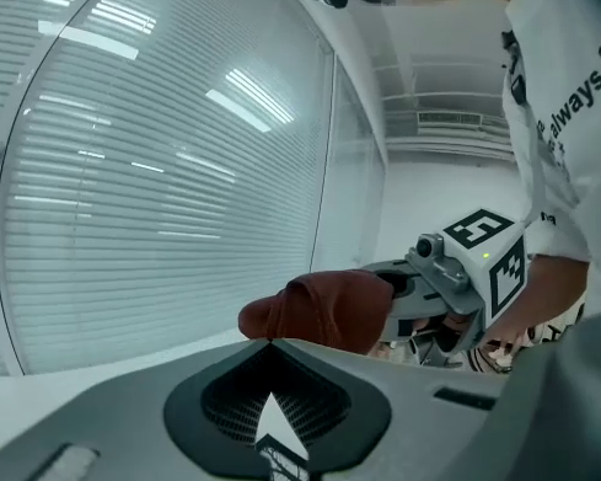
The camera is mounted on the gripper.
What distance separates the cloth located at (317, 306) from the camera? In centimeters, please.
Its depth is about 14.6 centimeters.
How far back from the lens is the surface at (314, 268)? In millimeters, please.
The surface at (314, 268) sits about 1041 millimeters away.
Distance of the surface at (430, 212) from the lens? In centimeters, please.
That's 253.1 centimeters.
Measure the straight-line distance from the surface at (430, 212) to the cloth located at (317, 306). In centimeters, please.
Roughly 310.7 centimeters.
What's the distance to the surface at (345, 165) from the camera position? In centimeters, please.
The depth is 124.9 centimeters.
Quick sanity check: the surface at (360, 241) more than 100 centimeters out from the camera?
yes
